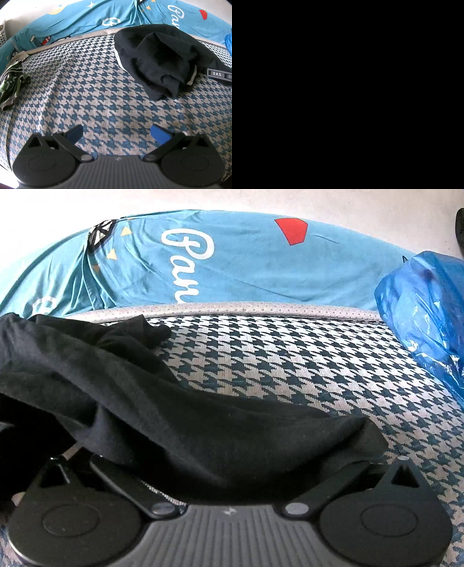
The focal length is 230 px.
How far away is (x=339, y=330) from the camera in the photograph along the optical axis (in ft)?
0.946

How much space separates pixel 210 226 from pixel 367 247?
29.0 cm

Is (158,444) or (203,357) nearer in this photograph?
(158,444)

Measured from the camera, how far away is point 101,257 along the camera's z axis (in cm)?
28.8

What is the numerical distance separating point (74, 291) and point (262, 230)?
32.3cm

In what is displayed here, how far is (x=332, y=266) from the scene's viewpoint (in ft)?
1.082

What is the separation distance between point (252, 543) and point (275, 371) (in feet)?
0.573

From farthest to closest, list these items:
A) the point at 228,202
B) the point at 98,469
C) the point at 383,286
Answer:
1. the point at 228,202
2. the point at 383,286
3. the point at 98,469

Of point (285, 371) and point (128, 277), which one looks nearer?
point (285, 371)

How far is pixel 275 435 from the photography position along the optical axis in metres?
0.093

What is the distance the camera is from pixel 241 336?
257 millimetres

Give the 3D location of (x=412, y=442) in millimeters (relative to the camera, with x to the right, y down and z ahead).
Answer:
(150, 51, 139)

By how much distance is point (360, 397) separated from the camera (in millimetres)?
182

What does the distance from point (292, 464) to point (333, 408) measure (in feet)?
0.346

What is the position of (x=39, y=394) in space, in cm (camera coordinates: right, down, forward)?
(-8.9, 0.6, 7.7)

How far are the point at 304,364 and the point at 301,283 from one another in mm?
188

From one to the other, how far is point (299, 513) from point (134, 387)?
0.075 metres

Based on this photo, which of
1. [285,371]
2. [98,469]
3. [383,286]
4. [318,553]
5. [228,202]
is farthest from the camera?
[228,202]

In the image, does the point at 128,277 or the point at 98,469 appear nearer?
the point at 98,469

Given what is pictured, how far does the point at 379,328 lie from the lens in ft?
1.029

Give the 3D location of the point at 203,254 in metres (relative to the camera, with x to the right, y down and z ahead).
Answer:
(-0.043, -0.188, 0.308)

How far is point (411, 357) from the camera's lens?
0.244m

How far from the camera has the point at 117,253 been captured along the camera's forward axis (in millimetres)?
291
